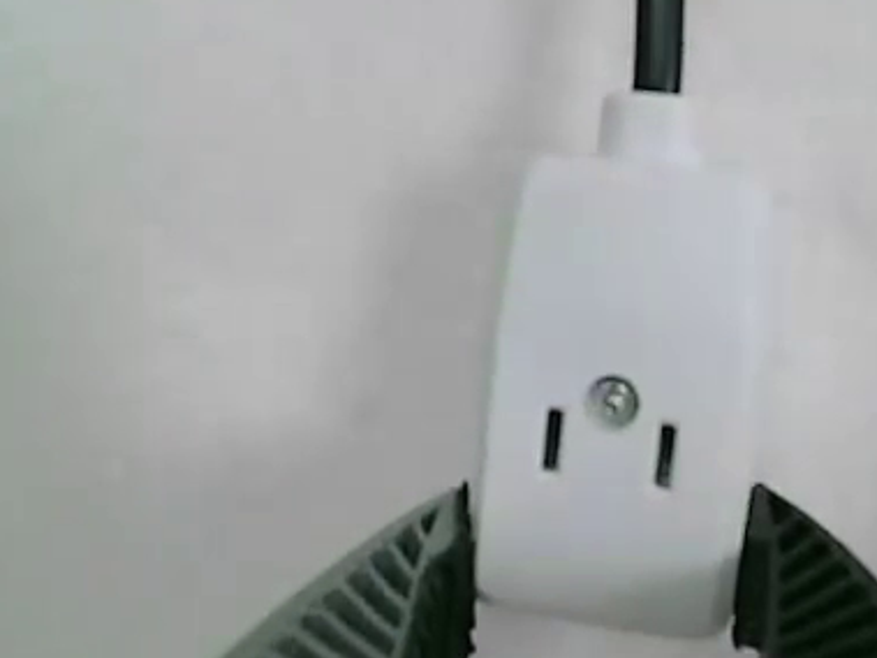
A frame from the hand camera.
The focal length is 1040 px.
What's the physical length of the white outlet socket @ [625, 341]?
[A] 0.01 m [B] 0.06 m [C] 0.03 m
[B]

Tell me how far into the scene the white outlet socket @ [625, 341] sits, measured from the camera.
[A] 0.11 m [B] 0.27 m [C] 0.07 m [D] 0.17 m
[A]

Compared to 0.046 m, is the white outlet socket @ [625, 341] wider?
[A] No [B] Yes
[A]

